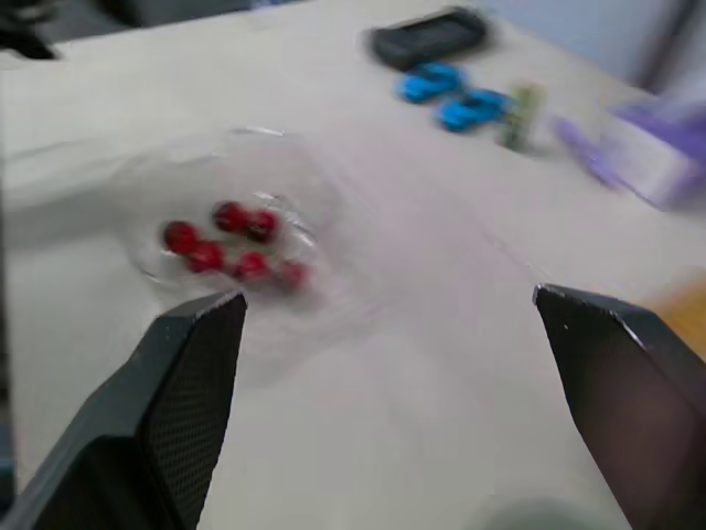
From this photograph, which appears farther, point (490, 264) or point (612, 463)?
point (490, 264)

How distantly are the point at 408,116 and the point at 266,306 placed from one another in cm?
32.0

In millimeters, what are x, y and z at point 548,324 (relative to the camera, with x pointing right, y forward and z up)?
(43, 96, -13)

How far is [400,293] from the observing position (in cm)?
35.8

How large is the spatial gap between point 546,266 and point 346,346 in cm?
19.3

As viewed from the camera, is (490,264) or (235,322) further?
(490,264)

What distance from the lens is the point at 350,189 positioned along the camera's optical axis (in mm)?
440

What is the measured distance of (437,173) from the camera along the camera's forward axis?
0.47m

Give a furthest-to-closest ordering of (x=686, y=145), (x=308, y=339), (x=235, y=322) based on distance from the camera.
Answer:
(x=686, y=145) > (x=308, y=339) > (x=235, y=322)

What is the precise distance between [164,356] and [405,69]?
0.64m

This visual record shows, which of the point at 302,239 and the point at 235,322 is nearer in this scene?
the point at 235,322

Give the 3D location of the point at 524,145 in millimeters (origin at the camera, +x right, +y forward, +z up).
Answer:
(196, 504, 141)

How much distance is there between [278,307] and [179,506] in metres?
0.28

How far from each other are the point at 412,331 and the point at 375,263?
72mm

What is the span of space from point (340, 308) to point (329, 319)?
0.044 feet

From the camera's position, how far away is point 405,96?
0.56m

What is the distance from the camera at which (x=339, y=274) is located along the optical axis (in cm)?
36.5

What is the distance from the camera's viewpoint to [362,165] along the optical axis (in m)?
0.47

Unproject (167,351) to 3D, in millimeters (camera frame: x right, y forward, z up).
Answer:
(-29, 65, -13)

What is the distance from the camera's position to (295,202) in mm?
423

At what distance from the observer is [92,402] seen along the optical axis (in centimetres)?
5.9

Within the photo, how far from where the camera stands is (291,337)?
32.7 cm

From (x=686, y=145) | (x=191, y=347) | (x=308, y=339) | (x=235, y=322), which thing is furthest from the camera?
(x=686, y=145)
